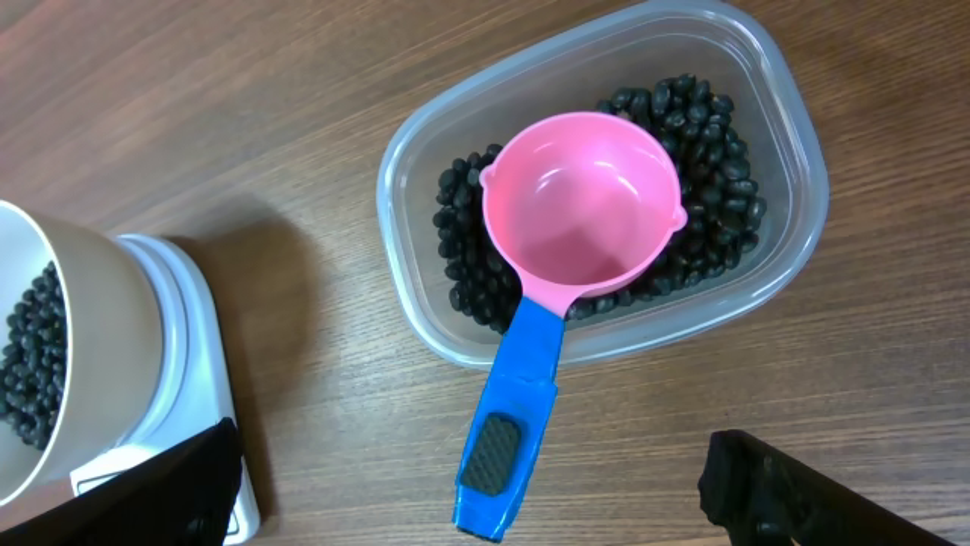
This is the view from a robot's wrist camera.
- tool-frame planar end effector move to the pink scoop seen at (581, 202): 1.7 inches to the right / 0.4 inches up
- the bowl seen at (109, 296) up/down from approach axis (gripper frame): 2.0 inches down
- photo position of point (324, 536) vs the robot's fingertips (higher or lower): lower
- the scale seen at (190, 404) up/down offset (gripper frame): 5.4 inches down
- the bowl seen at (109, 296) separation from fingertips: 10.4 inches
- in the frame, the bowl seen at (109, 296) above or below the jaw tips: above
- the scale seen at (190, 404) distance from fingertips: 11.5 inches
